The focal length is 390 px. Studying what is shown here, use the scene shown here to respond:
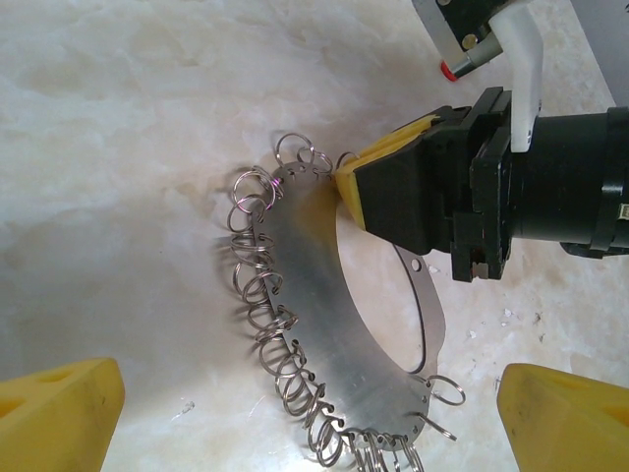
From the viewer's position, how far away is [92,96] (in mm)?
183

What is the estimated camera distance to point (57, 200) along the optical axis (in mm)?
164

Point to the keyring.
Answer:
(329, 335)

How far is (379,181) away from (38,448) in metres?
0.164

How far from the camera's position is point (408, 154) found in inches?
6.90

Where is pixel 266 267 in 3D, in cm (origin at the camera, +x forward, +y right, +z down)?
(20.5, -2.2, 1.5)

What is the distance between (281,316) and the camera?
0.201m

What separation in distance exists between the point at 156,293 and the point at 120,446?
62 millimetres

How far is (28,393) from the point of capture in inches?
2.90

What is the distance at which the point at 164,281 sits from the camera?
0.177m

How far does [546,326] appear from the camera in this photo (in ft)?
1.042

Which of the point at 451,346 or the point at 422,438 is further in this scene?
the point at 451,346

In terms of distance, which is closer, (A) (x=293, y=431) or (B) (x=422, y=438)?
(A) (x=293, y=431)

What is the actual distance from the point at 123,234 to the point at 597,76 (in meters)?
0.656

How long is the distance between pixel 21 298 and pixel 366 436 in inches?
6.87

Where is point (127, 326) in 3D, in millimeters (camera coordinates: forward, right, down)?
(165, -77, 38)

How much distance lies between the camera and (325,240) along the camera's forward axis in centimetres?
22.8

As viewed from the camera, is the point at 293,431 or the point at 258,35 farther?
the point at 258,35
